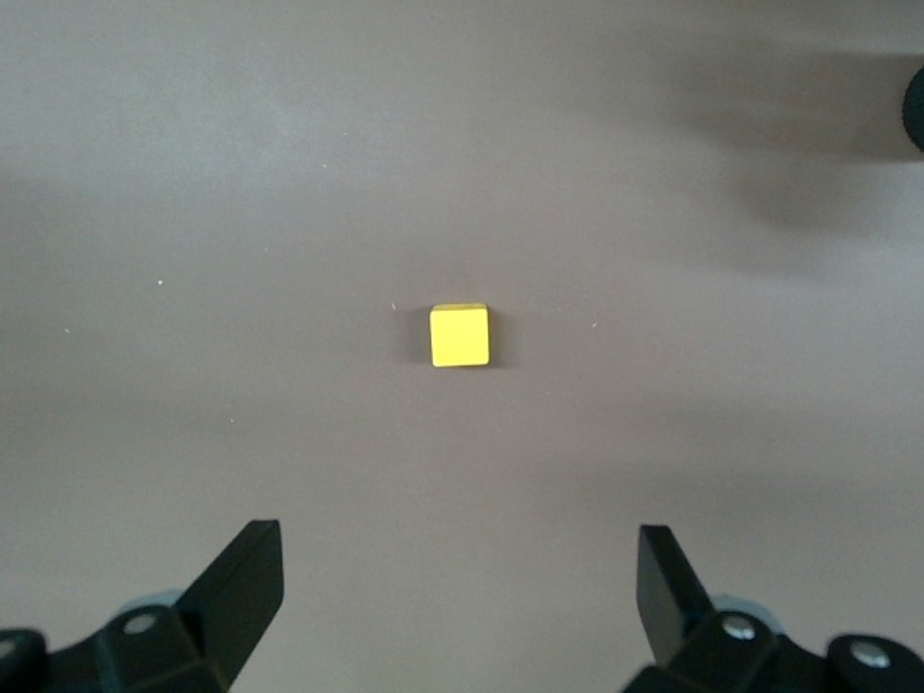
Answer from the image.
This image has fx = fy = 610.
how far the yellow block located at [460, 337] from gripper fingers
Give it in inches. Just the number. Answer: 14.6
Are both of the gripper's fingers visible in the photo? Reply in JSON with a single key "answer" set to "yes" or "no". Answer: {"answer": "yes"}
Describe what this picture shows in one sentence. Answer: A small yellow cube sits on a plain grey surface, with the two black fingers of a gripper at the bottom of the view and part of a dark object at the right edge.
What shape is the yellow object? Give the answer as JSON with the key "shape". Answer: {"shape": "cube"}
